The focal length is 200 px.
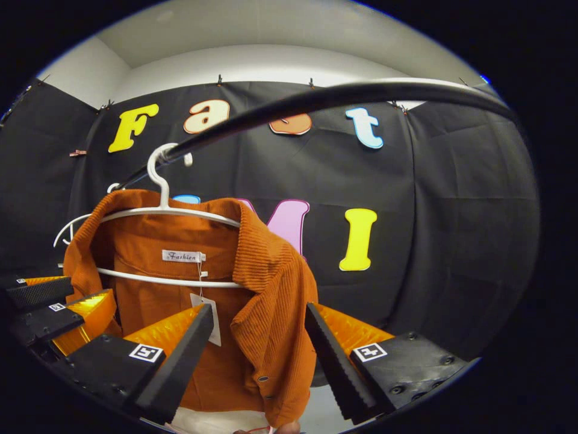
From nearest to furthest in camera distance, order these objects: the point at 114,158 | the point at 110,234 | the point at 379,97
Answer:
the point at 379,97
the point at 110,234
the point at 114,158

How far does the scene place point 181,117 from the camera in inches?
28.06

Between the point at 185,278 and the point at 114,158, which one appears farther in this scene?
the point at 114,158

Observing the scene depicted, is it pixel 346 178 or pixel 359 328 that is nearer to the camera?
pixel 359 328

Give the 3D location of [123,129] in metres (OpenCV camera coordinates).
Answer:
(-0.854, -0.556, 0.641)

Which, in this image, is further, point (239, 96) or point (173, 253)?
point (239, 96)

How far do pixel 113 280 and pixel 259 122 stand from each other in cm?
28.8

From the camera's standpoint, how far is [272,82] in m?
0.840

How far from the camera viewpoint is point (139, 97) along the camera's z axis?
662 mm

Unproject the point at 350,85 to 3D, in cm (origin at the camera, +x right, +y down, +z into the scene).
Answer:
(3.9, -8.4, 8.2)

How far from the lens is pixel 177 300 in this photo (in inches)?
8.04

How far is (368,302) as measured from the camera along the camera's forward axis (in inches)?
31.41

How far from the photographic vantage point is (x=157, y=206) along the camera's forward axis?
197 millimetres

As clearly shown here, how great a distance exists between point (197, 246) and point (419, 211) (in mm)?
1017

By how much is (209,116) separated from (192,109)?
0.115 meters

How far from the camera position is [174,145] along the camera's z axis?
0.185 m

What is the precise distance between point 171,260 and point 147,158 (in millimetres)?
775

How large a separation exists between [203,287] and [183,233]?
83mm

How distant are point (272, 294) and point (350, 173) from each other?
29.91 inches

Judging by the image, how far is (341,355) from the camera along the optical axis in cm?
6.8

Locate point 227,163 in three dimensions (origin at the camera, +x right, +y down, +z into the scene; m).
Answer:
(-0.250, -0.254, 0.746)

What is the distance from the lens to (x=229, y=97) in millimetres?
772

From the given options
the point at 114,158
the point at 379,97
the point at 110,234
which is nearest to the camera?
the point at 379,97
